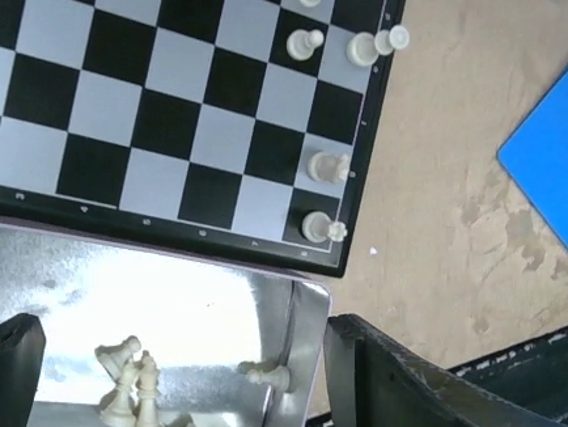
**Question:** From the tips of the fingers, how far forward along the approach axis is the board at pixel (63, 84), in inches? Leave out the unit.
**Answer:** 6

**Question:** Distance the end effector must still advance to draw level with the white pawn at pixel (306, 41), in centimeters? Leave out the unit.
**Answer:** 20

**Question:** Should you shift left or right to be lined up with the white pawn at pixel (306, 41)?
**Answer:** right

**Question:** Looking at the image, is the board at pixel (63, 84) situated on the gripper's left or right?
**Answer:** left

